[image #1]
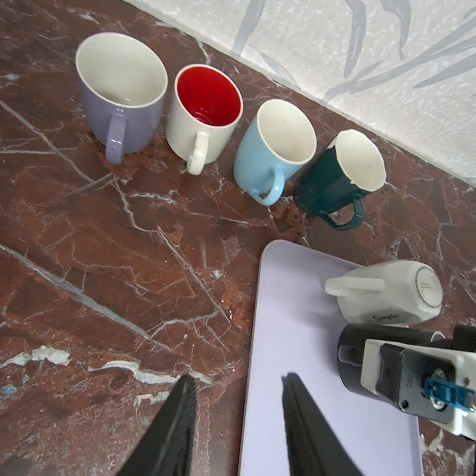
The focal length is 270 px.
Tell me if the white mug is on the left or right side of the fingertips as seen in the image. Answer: right
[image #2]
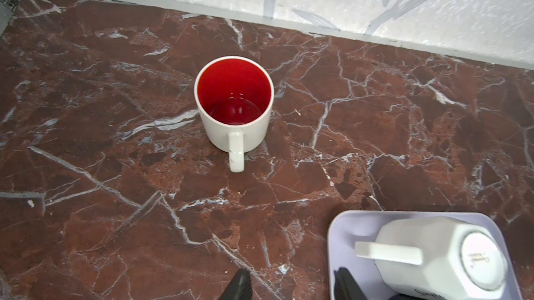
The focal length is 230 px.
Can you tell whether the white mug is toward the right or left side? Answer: right
